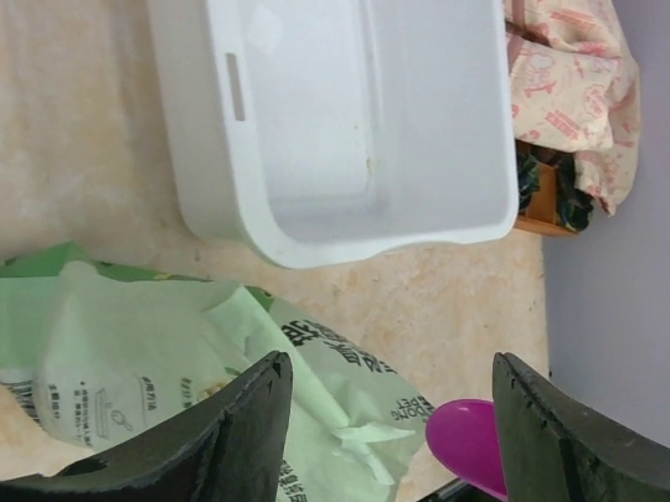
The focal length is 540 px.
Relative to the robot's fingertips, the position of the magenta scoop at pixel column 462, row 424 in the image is lower.
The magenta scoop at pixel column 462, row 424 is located 0.202 metres from the end effector's fingertips.
